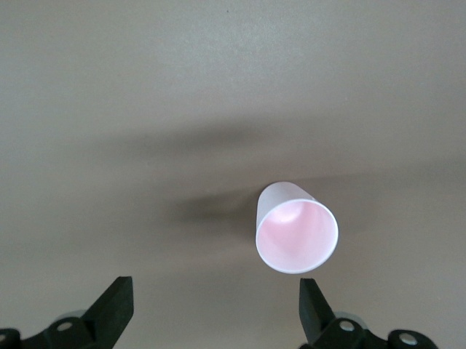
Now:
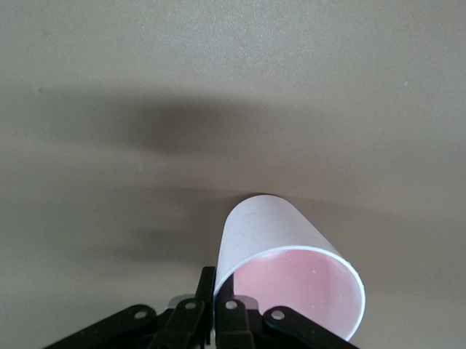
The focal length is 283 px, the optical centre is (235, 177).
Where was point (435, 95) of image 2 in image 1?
[367, 100]
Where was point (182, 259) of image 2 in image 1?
[244, 240]
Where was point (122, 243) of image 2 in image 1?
[207, 238]
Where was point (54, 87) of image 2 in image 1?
[154, 161]
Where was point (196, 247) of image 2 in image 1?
[251, 230]
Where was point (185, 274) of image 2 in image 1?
[248, 249]
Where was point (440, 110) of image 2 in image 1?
[374, 107]
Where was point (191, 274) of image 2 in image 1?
[252, 248]
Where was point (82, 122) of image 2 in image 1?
[171, 175]
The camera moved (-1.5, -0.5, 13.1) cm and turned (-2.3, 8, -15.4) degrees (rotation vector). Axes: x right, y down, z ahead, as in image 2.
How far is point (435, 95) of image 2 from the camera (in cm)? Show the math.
Same point in image 1: (367, 100)
Lens distortion: small
Corrected for the turn = (367, 100) rotated by (2.3, -8, 15.4) degrees = (339, 124)
Parallax in x = 339 - 435 = -96 px
Pixels from centre = 339 - 235 = 104 px
Depth = (focal length × move right - pixels from centre × move ahead) / parallax = (283 × (-1.5) - 104 × 13.1) / (-96) = (-424.5 - 1362.4) / (-96) = -1786.9 / (-96) = 18.6 cm
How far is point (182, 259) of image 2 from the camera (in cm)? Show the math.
Same point in image 1: (244, 240)
Lens distortion: small
Corrected for the turn = (244, 240) rotated by (2.3, -8, 15.4) degrees = (189, 224)
Parallax in y = 224 - 259 = -35 px
Pixels from centre = 224 - 177 = 47 px
Depth = (focal length × move down - pixels from centre × move ahead) / parallax = (283 × (-0.5) - 47 × 13.1) / (-35) = (-141.5 - 615.7) / (-35) = -757.2 / (-35) = 21.6 cm
